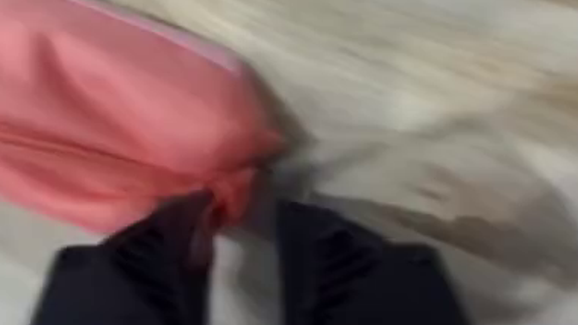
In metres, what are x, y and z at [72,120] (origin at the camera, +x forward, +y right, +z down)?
(0.185, -0.074, -0.014)

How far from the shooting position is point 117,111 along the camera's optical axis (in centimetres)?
18.8

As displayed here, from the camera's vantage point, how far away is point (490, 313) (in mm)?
207

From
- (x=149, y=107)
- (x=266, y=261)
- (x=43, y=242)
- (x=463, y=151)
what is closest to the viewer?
(x=149, y=107)

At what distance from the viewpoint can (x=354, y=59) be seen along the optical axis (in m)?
0.22

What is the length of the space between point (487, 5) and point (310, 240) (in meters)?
0.11

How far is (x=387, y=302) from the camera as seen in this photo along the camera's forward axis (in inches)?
5.65

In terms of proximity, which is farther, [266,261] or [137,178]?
[266,261]

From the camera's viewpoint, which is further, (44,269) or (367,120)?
(44,269)

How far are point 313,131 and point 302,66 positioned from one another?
27mm

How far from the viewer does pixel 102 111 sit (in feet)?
0.62

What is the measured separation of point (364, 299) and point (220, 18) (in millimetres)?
141

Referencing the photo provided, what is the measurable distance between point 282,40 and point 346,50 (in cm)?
2.7

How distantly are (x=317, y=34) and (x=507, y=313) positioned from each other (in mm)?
126

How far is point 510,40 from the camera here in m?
0.20

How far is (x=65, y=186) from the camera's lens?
0.19 meters

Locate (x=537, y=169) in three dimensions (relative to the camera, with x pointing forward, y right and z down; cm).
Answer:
(20.1, 8.6, 0.2)

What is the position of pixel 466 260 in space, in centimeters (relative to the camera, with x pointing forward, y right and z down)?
(20.9, 6.5, 3.6)

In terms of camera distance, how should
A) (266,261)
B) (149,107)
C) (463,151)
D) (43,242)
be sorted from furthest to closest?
(43,242) → (266,261) → (463,151) → (149,107)

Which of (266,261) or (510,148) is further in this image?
(266,261)

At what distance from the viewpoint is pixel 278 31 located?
0.751 feet

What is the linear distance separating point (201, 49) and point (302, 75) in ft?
0.14

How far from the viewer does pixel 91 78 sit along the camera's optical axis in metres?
0.19
